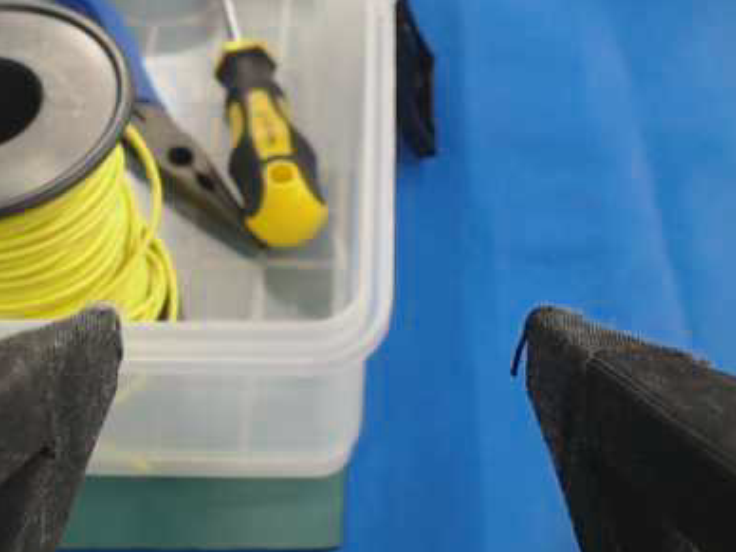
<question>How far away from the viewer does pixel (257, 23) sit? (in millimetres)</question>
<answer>Depth: 450 millimetres.</answer>
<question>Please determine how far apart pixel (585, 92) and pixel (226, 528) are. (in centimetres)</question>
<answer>~21.0 centimetres</answer>
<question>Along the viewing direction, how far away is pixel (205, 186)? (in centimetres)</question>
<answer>39.0 centimetres.</answer>
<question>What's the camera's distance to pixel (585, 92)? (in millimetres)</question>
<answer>Close to 435 millimetres.</answer>
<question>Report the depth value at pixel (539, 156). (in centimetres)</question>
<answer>Estimated at 41.4 centimetres.</answer>
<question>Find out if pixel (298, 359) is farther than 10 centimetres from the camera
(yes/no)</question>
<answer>yes</answer>
